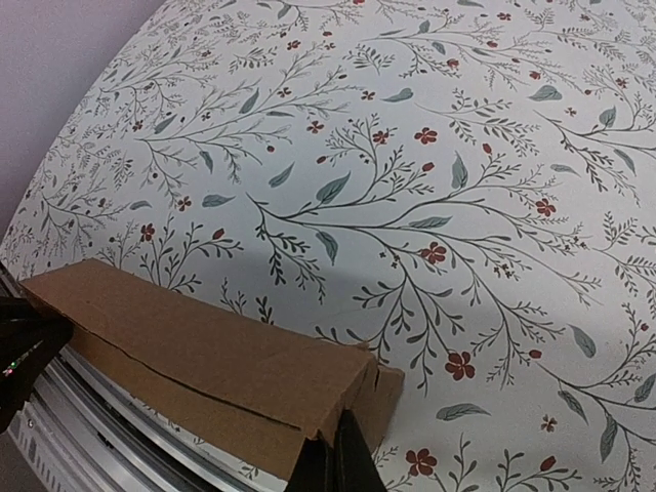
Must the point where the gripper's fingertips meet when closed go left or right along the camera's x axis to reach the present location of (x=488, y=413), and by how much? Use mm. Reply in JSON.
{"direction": "right", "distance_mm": 93}

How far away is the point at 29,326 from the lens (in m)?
0.13

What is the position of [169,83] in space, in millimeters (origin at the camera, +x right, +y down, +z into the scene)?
(-204, -204, 382)

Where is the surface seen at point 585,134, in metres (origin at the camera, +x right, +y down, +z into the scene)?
(0.207, -0.088, 0.221)

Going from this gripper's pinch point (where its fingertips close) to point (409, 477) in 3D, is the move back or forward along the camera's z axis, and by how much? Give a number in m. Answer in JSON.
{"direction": "back", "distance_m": 0.034}

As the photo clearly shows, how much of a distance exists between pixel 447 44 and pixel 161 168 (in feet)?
1.01

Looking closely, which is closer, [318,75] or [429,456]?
[429,456]

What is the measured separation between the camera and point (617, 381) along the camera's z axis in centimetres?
15.7

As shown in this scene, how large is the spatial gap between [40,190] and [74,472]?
392 millimetres

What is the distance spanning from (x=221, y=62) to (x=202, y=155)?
146 millimetres

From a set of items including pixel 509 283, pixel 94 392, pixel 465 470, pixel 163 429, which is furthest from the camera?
pixel 94 392

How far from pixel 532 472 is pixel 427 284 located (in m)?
0.14

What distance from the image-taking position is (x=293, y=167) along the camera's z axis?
27.5 centimetres

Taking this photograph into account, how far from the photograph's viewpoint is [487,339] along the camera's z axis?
192 mm

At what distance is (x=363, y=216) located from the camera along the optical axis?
0.799 ft

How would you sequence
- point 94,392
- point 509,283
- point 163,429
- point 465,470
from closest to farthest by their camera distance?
point 465,470, point 509,283, point 163,429, point 94,392

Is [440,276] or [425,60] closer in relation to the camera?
[440,276]

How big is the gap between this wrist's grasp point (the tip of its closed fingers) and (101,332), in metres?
0.11

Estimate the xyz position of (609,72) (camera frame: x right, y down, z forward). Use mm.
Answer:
(272, -167, 235)

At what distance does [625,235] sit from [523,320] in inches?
4.15

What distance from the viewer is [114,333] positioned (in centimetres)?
12.9

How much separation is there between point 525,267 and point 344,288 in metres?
0.12

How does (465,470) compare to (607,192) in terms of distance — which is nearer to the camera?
(465,470)

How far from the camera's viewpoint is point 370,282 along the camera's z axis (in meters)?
0.22

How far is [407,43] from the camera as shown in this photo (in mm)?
302

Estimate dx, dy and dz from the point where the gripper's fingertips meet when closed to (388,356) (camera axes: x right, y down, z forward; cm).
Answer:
(3.5, 1.6, 11.1)

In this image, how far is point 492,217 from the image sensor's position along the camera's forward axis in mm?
219
